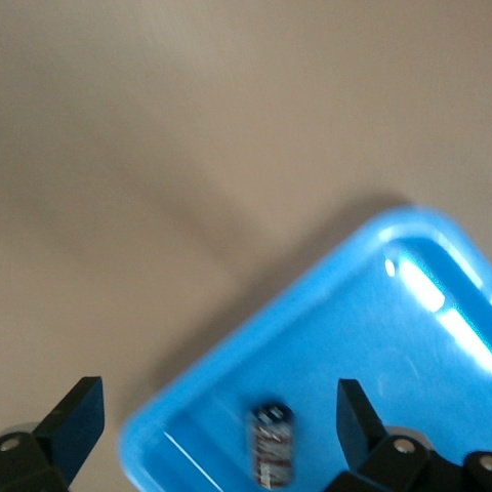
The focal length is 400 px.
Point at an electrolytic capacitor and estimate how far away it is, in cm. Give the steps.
Position in the image: (273, 435)
Edges: (253, 446), (292, 446)
Size in pixels = 292 − 253 = 39 px
True size ≈ 2.5 cm
Depth = focal length × true size / size in pixels = 400 × 2.5 / 39 = 25.6 cm
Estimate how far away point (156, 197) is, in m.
0.259
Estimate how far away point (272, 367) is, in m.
0.269
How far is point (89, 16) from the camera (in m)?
0.243
